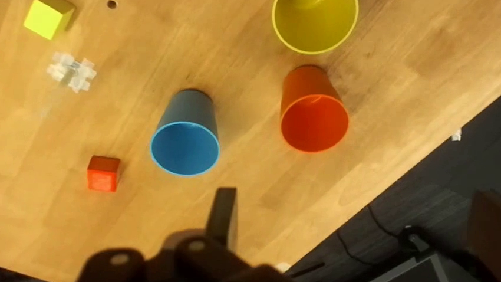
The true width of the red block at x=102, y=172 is 0.037 m.
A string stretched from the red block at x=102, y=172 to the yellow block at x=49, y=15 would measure 0.211 m.
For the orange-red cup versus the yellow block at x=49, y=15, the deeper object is the orange-red cup.
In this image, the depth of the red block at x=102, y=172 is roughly 0.564 m.
